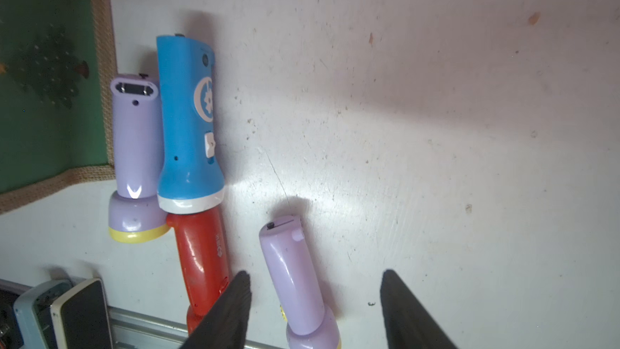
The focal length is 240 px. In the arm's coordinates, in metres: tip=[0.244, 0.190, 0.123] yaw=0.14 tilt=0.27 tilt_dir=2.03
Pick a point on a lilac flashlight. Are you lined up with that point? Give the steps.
Lilac flashlight: pixel (313, 334)
Where the gripper would land: (329, 183)
Offset right in the picture ≈ -0.011 m
Offset up in the picture ≈ -0.111 m
Picture right, in the arm's axes = (cos(yaw), sin(yaw)) = (cos(0.14), sin(0.14)) = (0.990, 0.140)
Picture up, in the arm's axes = (-sin(yaw), cos(yaw)) = (-0.140, 0.990)
Move = offset right × picture right + offset up × picture up = -0.011 × (0.990, 0.140) + (-0.111) × (-0.140, 0.990) = (0.005, -0.111) m
Goal = tip + move = (0.244, 0.190) + (0.005, -0.111) = (0.249, 0.079) m
Length of the move = √(0.005² + (-0.111)²) = 0.111 m
Lined up (within 0.02 m)? 0.111 ≥ 0.02, so no
